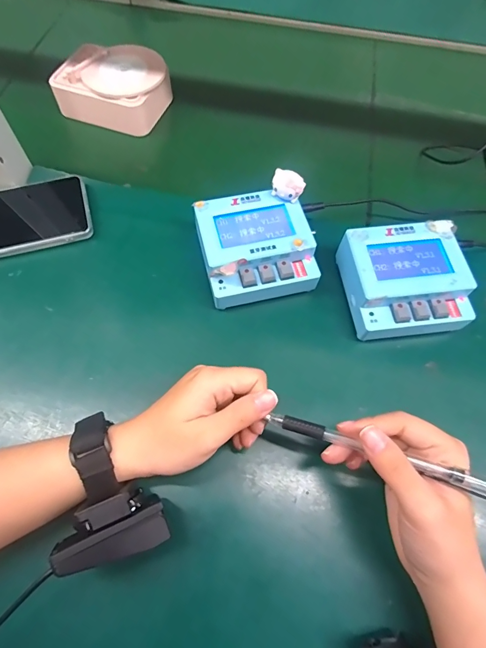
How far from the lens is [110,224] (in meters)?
0.399

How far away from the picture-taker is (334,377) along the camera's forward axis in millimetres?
343

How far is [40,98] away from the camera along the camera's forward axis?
535 mm

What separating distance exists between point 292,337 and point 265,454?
11.2 cm

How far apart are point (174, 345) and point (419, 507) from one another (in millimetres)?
229

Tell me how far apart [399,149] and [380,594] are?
48.0cm

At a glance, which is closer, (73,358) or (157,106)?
(73,358)

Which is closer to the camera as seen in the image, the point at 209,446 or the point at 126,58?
the point at 209,446

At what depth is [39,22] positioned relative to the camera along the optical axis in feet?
2.041

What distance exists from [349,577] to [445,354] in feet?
0.672

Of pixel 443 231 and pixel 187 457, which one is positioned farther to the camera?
pixel 443 231

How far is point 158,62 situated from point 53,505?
1.614 feet

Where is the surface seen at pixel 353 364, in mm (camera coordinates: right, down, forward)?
(102, 37, 343)

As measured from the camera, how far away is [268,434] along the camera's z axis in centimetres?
30.3

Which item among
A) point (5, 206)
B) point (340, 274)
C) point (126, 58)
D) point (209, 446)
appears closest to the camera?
point (209, 446)

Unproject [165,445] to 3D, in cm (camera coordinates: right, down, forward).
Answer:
(-5.2, 8.1, 24.6)

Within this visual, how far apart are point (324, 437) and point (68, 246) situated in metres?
0.313

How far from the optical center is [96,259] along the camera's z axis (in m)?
0.378

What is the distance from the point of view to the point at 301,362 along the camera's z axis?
351 mm

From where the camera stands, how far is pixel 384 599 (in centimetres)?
26.3

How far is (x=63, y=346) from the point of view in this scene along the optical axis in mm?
339

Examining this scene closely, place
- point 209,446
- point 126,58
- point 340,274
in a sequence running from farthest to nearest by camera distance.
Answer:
point 126,58 → point 340,274 → point 209,446

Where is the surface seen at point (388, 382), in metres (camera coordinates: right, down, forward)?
(0.131, 0.052, 0.332)
